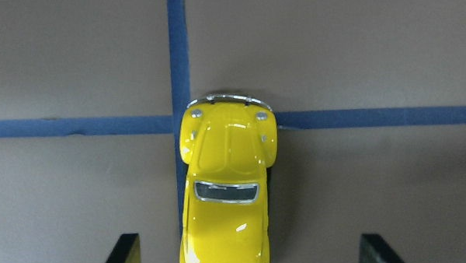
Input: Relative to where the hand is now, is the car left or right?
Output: Looks like left.
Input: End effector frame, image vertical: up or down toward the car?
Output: Move up in the image.
